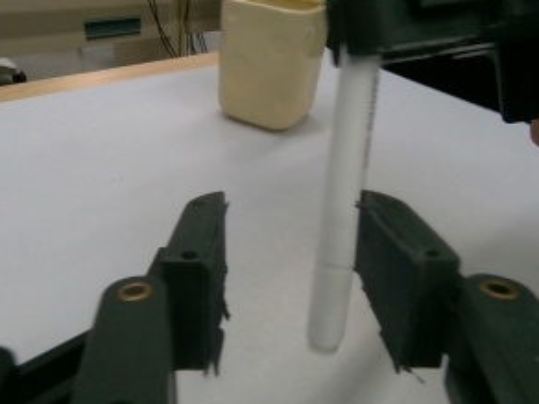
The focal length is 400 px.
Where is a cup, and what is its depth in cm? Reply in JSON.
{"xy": [274, 19], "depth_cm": 32.2}
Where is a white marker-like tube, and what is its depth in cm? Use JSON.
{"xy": [359, 80], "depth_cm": 11.8}
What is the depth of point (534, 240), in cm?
28.7
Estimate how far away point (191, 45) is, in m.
1.639
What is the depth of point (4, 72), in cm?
174.1
